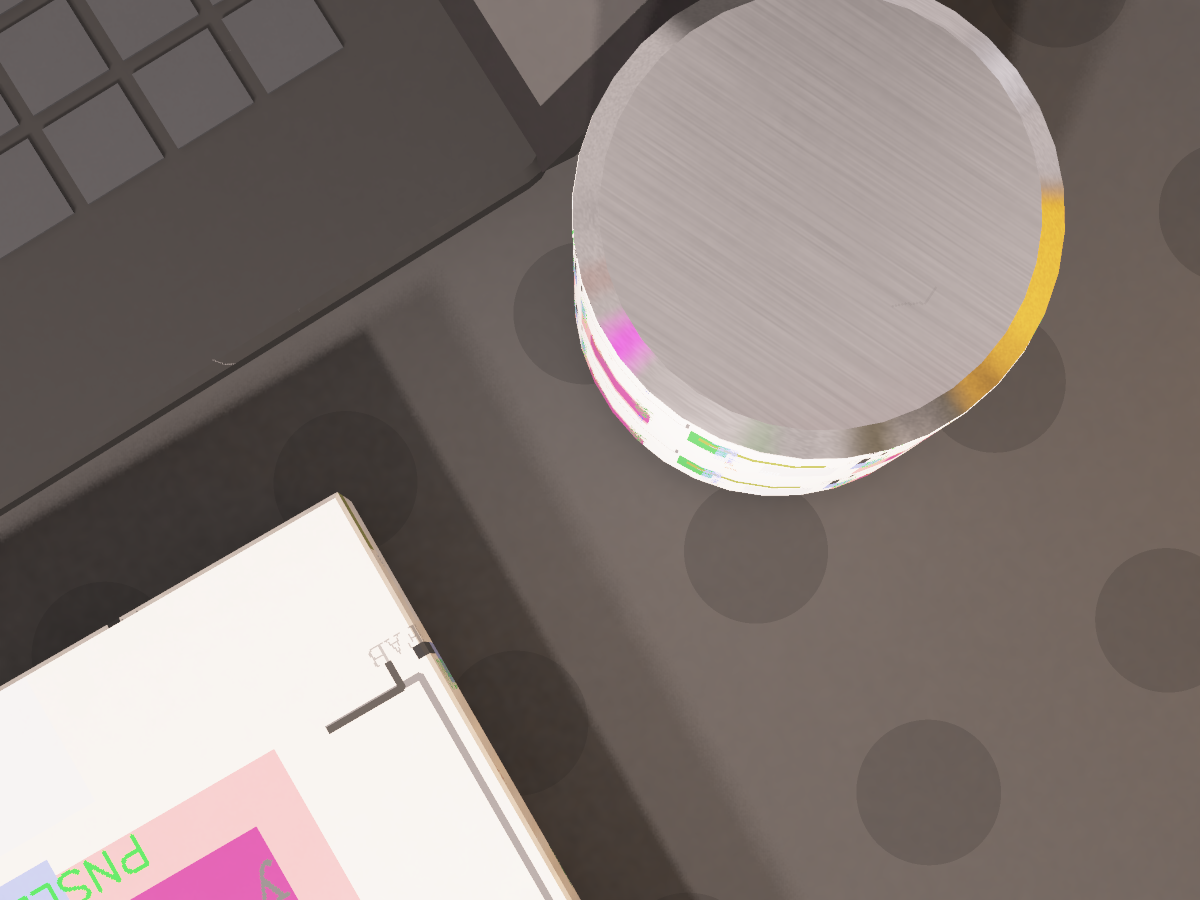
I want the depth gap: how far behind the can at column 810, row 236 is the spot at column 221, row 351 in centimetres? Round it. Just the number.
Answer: 10
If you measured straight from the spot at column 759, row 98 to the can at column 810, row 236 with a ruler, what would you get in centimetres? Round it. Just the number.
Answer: 2
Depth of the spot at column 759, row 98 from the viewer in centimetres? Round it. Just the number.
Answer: 46
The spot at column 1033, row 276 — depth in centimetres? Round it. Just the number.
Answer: 46
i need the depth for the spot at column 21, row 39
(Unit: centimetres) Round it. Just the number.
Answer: 56
